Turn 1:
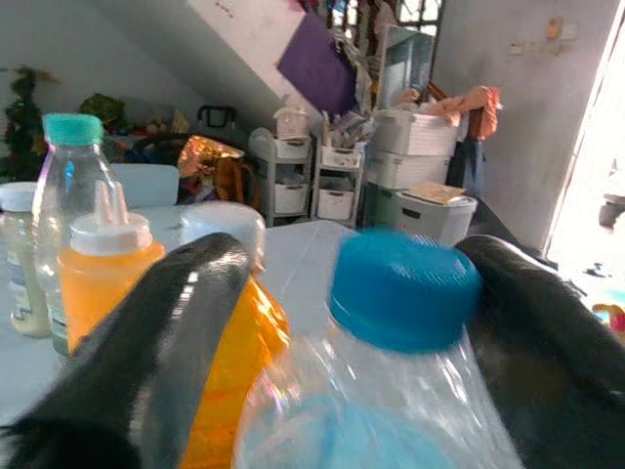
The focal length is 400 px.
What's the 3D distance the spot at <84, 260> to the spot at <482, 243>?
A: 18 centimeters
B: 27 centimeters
A

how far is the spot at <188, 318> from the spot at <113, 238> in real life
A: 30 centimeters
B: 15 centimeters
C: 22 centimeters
B

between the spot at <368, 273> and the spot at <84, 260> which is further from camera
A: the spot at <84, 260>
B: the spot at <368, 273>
A

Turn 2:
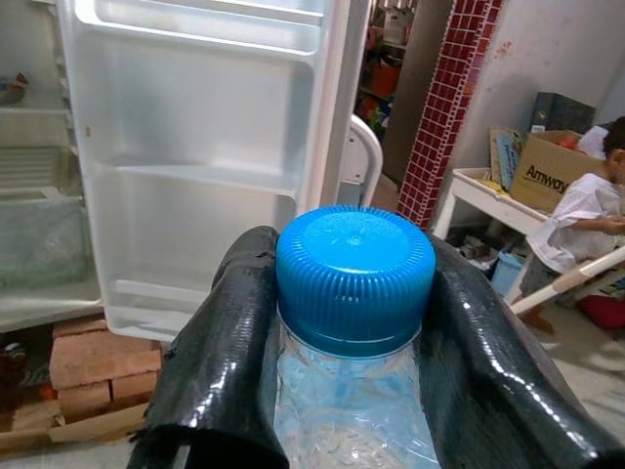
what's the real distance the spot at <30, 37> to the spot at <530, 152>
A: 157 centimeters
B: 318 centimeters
A

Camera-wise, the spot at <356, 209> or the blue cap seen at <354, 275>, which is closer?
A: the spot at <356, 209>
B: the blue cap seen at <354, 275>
B

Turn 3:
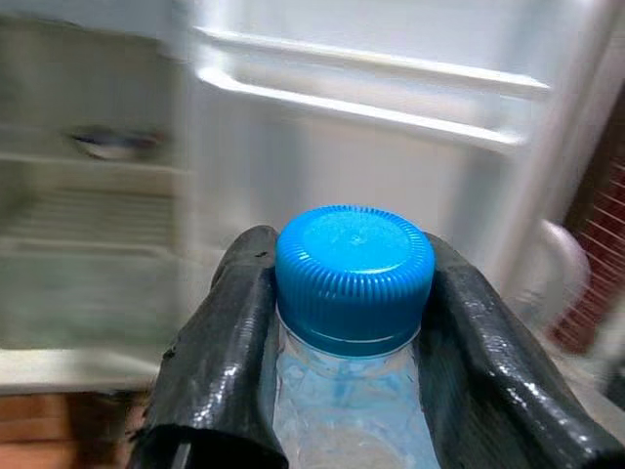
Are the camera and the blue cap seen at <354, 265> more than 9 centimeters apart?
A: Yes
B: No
B

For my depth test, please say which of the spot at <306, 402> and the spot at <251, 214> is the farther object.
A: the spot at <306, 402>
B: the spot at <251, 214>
B

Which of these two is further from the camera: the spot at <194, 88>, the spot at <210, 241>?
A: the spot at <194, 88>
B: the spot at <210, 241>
B

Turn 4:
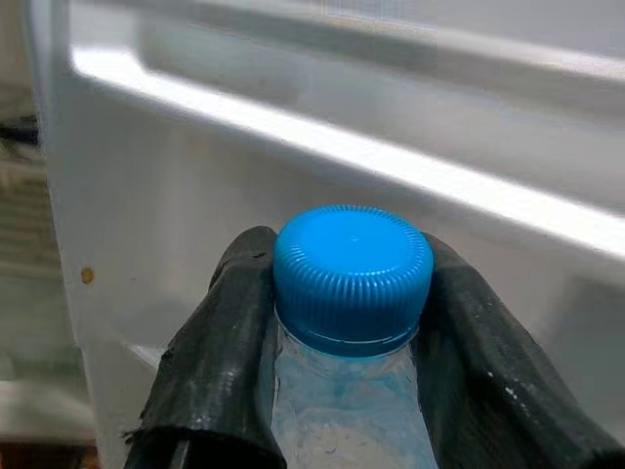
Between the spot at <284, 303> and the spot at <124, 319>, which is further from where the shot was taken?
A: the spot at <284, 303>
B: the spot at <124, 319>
B

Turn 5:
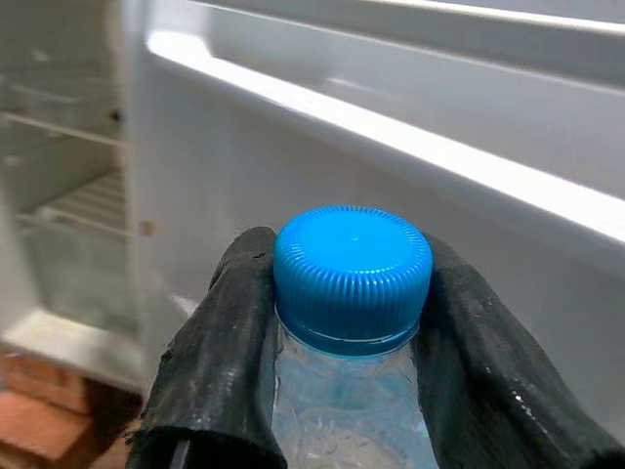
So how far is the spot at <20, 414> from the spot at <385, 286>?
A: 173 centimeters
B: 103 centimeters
B

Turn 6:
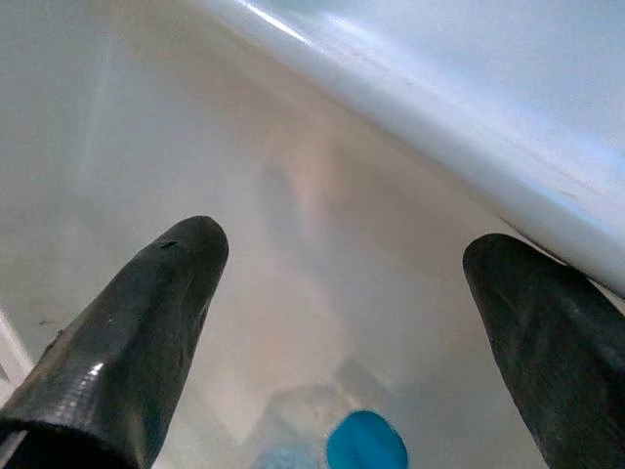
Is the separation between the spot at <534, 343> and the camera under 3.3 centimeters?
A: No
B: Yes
A

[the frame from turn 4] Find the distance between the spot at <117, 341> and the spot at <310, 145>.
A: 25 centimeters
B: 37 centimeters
A

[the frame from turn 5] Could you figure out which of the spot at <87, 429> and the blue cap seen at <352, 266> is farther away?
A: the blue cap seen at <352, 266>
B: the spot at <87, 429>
B

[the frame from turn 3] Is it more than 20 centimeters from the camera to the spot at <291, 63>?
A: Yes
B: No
A

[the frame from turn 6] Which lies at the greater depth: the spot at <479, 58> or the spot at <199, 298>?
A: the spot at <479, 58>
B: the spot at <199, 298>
A

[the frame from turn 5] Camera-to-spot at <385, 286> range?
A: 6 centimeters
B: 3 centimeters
A

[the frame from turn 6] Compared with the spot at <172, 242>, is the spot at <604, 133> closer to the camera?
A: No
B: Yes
A

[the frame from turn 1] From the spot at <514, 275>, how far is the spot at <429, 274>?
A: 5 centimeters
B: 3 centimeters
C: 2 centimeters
C

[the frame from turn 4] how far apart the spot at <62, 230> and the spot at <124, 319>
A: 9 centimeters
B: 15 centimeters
A

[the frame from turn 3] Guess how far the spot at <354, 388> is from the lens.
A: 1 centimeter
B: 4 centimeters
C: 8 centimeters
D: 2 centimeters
C

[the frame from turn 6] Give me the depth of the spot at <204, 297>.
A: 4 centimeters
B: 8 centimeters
B

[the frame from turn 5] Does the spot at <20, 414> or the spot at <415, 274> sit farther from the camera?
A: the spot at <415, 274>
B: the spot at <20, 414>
B

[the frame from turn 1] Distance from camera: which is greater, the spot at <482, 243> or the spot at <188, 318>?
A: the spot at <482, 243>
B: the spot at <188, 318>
A

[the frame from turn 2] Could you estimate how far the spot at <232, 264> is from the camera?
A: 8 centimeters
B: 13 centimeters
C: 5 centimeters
A

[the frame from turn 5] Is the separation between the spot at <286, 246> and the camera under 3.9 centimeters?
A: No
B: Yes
A

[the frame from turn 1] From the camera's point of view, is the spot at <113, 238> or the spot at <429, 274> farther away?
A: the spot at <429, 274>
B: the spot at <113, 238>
B

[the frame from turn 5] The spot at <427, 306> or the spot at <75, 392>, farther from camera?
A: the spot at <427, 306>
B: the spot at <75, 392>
B

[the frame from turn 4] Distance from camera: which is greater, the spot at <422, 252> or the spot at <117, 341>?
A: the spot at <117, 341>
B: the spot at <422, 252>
A

